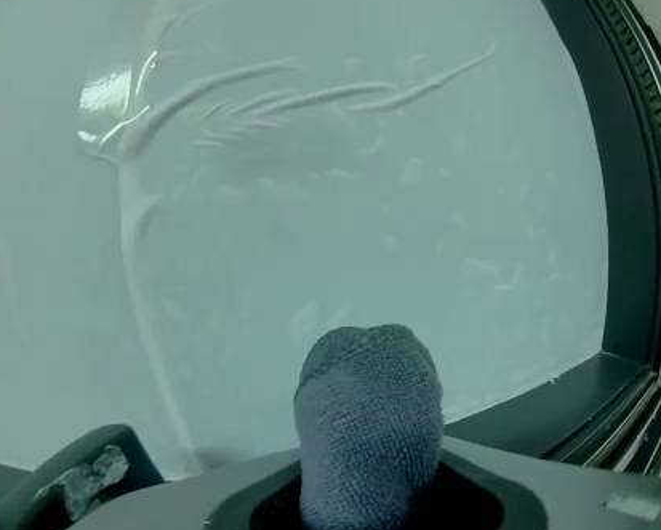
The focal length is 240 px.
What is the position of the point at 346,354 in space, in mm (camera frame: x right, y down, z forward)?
(5, 27, 69)

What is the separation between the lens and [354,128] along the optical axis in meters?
0.116

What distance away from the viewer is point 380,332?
0.072 m

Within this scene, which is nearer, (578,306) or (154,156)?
(154,156)

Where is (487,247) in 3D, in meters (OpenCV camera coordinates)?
(0.093, -0.013, 0.128)

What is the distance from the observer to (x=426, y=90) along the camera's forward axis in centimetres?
12.4

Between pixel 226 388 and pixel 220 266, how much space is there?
0.057 m

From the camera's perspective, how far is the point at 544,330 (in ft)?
0.456

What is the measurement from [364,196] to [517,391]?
17.7cm

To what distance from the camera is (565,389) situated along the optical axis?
123 mm

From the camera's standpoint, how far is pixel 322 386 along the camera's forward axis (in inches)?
2.52

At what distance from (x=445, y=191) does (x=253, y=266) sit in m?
0.106

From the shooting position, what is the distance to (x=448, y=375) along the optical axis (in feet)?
0.402

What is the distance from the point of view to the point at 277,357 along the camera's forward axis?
4.22 inches

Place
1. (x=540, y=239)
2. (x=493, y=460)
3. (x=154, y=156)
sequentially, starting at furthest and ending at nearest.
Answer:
(x=540, y=239)
(x=154, y=156)
(x=493, y=460)

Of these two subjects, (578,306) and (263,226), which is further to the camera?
(578,306)

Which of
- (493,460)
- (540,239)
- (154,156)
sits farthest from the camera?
(540,239)

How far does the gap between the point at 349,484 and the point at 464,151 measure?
0.167 m

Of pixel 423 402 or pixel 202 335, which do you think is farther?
pixel 202 335

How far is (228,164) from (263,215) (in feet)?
0.096

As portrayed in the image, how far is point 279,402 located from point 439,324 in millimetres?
95

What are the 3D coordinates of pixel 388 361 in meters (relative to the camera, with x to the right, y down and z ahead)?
(0.016, 0.027, 0.063)

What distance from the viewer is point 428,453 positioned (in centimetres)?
5.2
